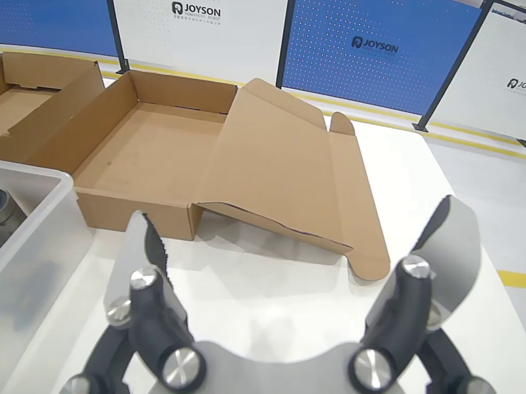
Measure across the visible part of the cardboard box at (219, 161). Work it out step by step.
True size: about 47.7 cm
Edges: (59, 130), (370, 190)
Apparent size = sqrt((370 - 59)^2 + (190 - 130)^2) = 317 px
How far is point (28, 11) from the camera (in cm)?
200.6
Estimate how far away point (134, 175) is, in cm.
37.3
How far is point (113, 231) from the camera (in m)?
0.31
